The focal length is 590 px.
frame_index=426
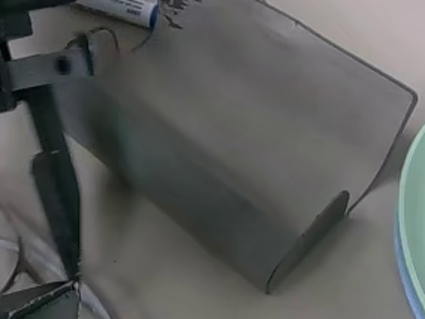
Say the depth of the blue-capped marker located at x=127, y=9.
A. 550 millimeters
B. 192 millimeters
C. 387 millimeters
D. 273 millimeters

D

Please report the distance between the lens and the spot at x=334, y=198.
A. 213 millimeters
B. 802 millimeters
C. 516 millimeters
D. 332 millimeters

A

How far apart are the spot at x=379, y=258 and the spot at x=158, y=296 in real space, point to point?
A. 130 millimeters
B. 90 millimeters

B

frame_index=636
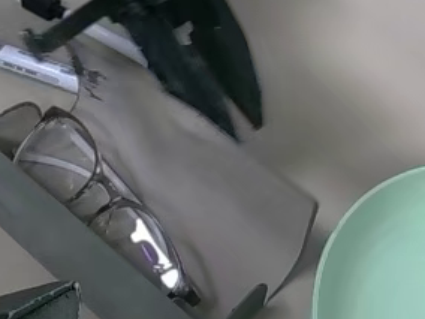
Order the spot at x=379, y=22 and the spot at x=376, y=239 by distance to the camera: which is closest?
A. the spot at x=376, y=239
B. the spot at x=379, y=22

A

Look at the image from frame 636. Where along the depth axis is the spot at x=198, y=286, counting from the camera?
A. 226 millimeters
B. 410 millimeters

A

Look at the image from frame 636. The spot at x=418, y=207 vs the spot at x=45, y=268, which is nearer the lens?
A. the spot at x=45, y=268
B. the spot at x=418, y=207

A

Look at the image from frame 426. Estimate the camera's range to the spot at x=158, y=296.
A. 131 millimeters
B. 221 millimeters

B

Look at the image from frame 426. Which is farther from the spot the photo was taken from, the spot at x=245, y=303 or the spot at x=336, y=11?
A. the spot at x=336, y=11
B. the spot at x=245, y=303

A

